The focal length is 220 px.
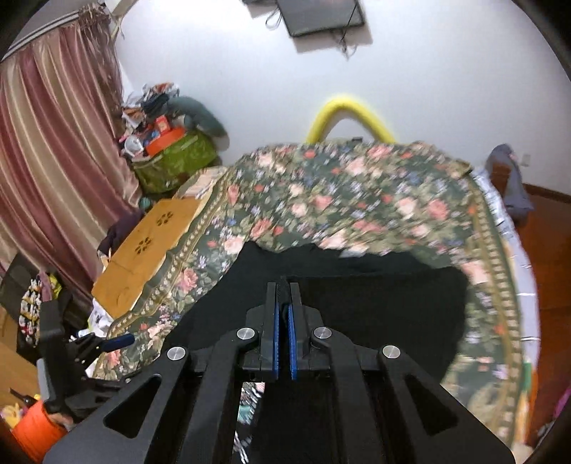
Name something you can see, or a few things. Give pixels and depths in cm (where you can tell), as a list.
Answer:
- yellow bar (345,103): 102.9 cm
- orange bucket (165,141): 122.0 cm
- pink curtain (54,160)
- black T-shirt (375,303)

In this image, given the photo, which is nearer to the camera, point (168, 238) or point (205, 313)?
point (205, 313)

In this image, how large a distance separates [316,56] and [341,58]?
0.136 m

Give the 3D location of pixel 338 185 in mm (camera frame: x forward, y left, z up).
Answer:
(516, -144, 126)

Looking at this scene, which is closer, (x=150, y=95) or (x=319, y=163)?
(x=319, y=163)

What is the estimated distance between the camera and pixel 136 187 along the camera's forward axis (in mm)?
1525

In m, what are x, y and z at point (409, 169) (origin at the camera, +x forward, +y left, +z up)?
(0.415, -0.291, 0.152)

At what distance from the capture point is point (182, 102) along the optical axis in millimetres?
1174

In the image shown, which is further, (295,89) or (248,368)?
(295,89)

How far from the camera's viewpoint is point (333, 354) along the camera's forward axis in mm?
66

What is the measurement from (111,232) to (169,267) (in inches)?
27.82

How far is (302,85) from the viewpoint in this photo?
3.437 feet

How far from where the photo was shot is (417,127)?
0.957 m

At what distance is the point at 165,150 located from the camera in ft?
3.992

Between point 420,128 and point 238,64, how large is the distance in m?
1.153

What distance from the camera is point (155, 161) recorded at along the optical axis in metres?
1.284

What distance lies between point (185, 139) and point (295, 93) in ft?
2.624

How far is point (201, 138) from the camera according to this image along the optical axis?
145.1 cm
